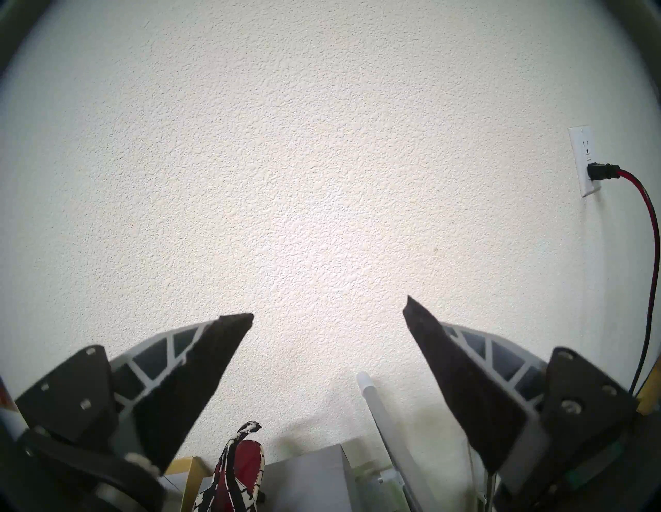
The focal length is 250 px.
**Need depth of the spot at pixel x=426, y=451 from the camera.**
34.8 cm

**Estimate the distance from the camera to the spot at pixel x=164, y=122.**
24.9 cm

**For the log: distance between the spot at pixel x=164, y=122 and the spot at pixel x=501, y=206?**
42.6 cm

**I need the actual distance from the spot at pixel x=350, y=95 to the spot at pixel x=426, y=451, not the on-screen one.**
51.7 cm

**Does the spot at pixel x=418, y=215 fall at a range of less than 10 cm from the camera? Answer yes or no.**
no

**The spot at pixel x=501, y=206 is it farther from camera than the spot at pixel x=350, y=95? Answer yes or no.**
yes

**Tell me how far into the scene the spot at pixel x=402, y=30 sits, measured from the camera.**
26.9 cm

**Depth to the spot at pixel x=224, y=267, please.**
27.7 cm

